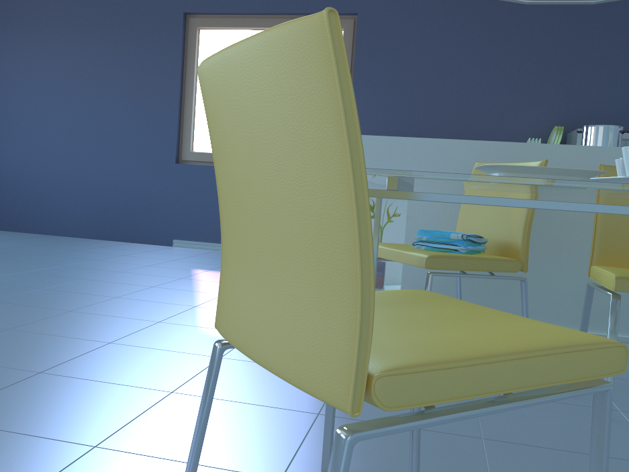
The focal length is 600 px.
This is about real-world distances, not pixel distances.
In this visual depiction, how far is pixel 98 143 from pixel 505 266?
13.9 feet

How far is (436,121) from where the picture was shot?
4.60 meters

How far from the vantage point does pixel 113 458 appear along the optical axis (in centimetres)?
115

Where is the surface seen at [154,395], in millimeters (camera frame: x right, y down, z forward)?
(-406, 405, 1505)

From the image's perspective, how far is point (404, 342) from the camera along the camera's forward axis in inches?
26.9

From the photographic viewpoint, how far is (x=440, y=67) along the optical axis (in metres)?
4.57

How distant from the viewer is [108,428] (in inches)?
50.8

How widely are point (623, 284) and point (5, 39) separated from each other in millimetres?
5552

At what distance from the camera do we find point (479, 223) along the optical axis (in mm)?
2136

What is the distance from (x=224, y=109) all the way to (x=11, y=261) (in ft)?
11.1

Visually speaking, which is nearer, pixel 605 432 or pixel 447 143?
pixel 605 432

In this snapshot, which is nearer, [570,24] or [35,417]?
[35,417]

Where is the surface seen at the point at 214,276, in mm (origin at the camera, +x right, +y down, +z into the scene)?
(-604, 243, 3591)

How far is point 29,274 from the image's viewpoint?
317 centimetres

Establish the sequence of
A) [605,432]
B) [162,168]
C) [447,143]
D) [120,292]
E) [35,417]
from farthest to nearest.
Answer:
[162,168] → [120,292] → [447,143] → [35,417] → [605,432]

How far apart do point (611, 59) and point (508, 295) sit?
2.77m

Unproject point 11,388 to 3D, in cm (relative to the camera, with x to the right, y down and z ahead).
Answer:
(-76, 38, 148)

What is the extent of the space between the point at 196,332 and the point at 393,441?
3.45ft

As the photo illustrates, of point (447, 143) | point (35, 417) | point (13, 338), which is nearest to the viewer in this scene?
point (35, 417)

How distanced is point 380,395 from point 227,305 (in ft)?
0.94

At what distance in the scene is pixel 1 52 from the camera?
5.35 meters

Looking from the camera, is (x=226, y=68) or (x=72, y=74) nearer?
(x=226, y=68)

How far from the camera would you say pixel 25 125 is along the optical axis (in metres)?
5.34
